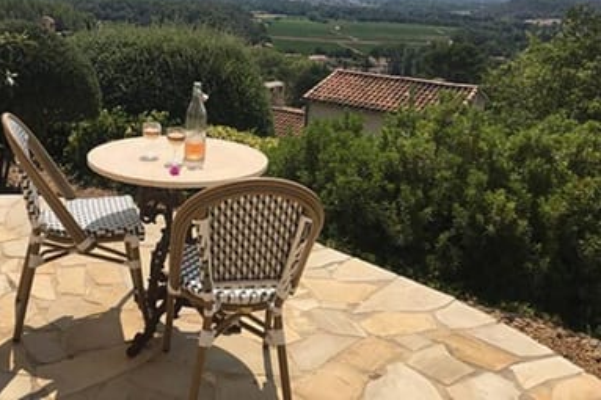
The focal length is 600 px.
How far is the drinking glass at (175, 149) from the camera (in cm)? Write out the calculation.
Opposite edges: (175, 127), (175, 165)
Actual size ≈ 16.9 cm
Size in pixels = 165 - 127 = 38 px
Depth = focal length · actual size / size in pixels = 600 · 16.9 / 38 = 266.8 cm
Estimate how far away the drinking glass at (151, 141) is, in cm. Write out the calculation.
Opposite edges: (152, 119), (150, 161)
Actual size ≈ 20.0 cm
Size in pixels = √((152 - 150)² + (161 - 119)²) = 42 px
Depth = focal length · actual size / size in pixels = 600 · 20.0 / 42 = 285.7 cm
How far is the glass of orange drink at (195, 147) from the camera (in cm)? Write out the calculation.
Opposite edges: (195, 130), (194, 169)
Actual size ≈ 16.5 cm
Size in pixels = √((195 - 194)² + (169 - 130)²) = 39 px
Depth = focal length · actual size / size in pixels = 600 · 16.5 / 39 = 253.8 cm
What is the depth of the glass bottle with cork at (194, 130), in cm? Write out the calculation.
Opposite edges: (197, 81), (194, 168)
Actual size ≈ 37.8 cm
Size in pixels = √((197 - 194)² + (168 - 81)²) = 87 px
Depth = focal length · actual size / size in pixels = 600 · 37.8 / 87 = 260.7 cm
